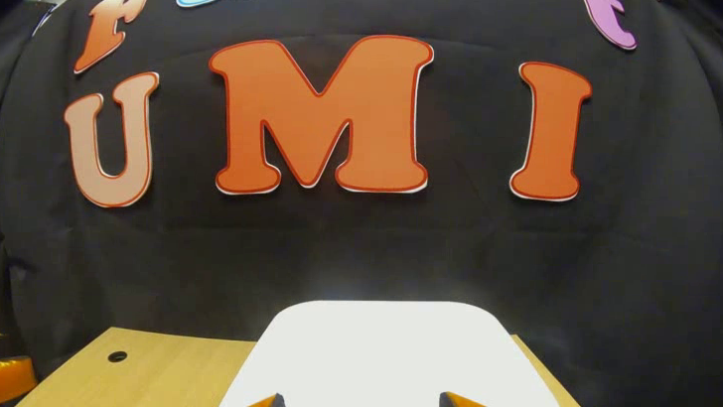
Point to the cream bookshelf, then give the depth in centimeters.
There isn't a cream bookshelf in this view.

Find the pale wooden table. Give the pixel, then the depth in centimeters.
(136, 395), 41.4 cm

